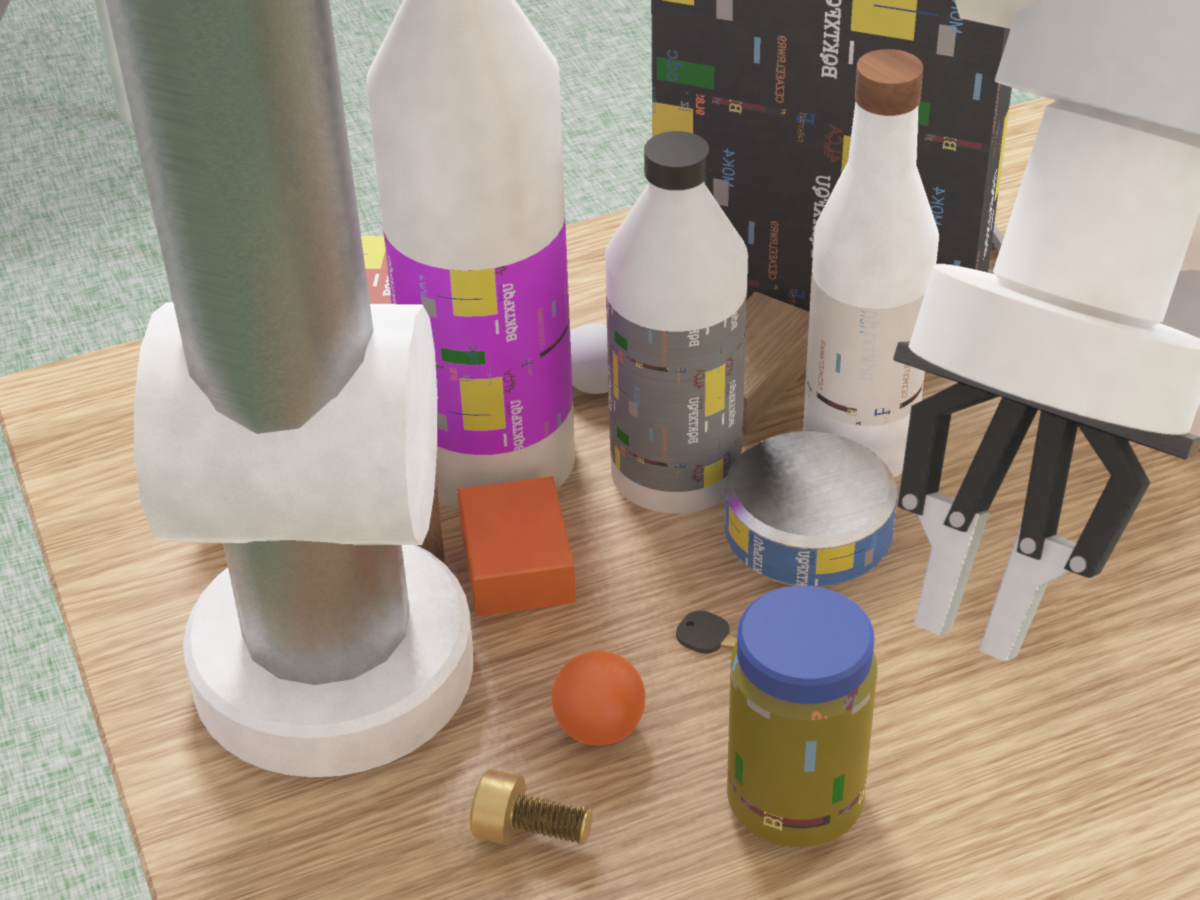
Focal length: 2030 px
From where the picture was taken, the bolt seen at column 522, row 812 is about 874 millimeters away.
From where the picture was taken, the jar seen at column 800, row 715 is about 820 millimeters away.
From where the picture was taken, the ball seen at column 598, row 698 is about 899 millimeters away.
